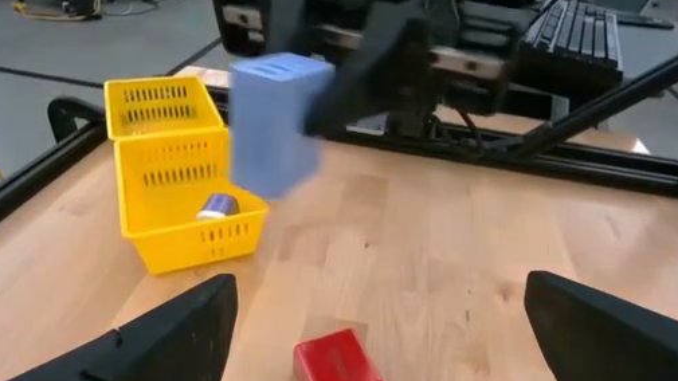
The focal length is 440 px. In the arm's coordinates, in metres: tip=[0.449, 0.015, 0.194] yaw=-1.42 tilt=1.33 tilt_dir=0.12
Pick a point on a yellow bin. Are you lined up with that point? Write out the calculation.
Yellow bin: at (175, 167)
Going straight down, the gripper lands: below the image
Error right in the image ~ -0.167 m
Error up in the image ~ 0.320 m
Image right, in the arm's axes = (cos(yaw), sin(yaw)) = (cos(-1.42), sin(-1.42)) = (0.150, -0.989)
Image up, in the arm's axes = (-sin(yaw), cos(yaw)) = (0.989, 0.150)
Move = error right * image right + error up * image up = -0.167 * (0.150, -0.989) + 0.320 * (0.989, 0.150) = (0.291, 0.213) m
Target = tip + move = (0.449, 0.015) + (0.291, 0.213) = (0.740, 0.228) m
Distance to move = sqrt(0.291**2 + 0.213**2) = 0.361 m
Lined up (within 0.02 m)? 0.361 >= 0.02, so no
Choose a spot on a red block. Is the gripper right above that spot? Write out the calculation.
Red block: at (340, 370)
Going straight down, the gripper lands: below the image
Error right in the image ~ 0.006 m
Error up in the image ~ 0.094 m
Image right, in the arm's axes = (cos(yaw), sin(yaw)) = (cos(-1.42), sin(-1.42)) = (0.150, -0.989)
Image up, in the arm's axes = (-sin(yaw), cos(yaw)) = (0.989, 0.150)
Move = error right * image right + error up * image up = 0.006 * (0.150, -0.989) + 0.094 * (0.989, 0.150) = (0.094, 0.008) m
Target = tip + move = (0.449, 0.015) + (0.094, 0.008) = (0.543, 0.023) m
Distance to move = sqrt(0.094**2 + 0.008**2) = 0.094 m
Lined up (within 0.02 m)? 0.094 >= 0.02, so no
